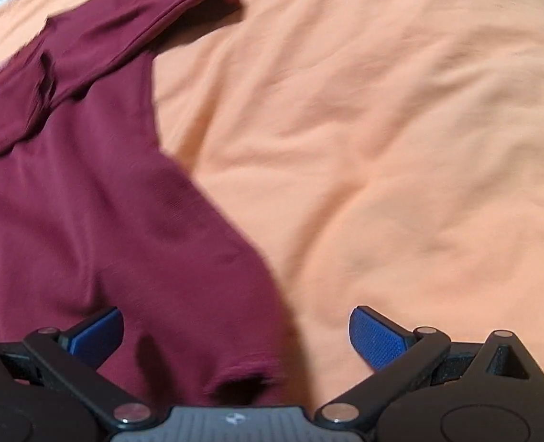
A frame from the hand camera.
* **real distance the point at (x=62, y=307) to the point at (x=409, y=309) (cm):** 19.1
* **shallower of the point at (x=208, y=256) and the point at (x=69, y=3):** point at (x=208, y=256)
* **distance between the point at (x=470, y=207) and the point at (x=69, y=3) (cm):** 57.3
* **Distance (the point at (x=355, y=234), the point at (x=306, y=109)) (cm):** 8.6
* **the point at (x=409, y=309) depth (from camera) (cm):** 15.6
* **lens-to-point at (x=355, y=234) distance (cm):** 18.3
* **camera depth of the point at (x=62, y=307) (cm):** 18.1
